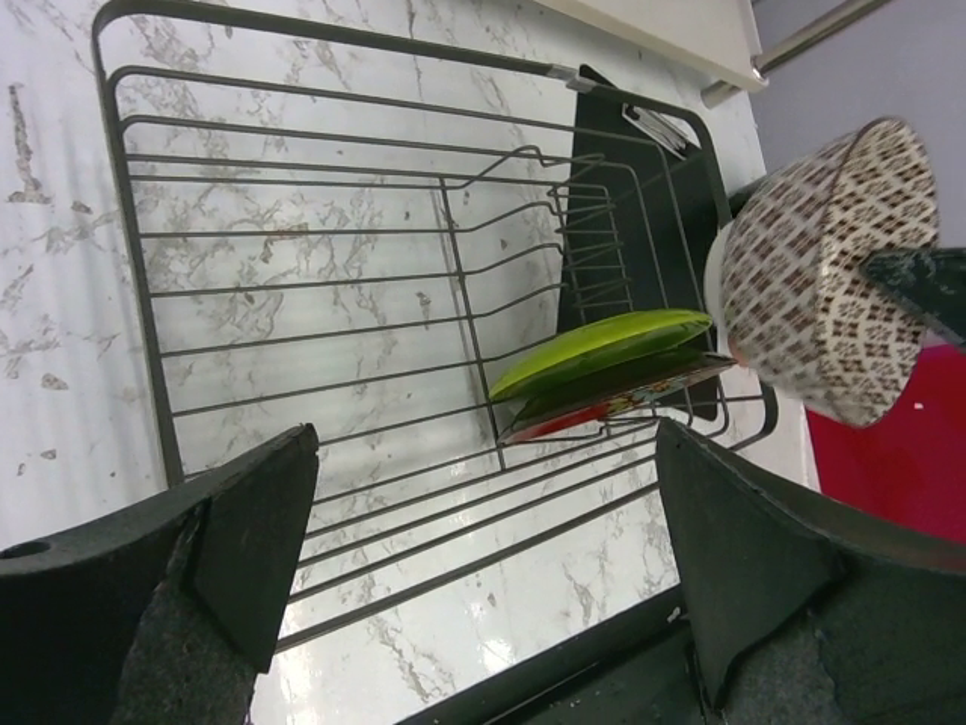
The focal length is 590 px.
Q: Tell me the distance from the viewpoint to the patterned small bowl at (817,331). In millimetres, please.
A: 197
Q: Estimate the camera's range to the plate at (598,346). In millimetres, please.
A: 323
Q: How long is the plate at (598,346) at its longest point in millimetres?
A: 128
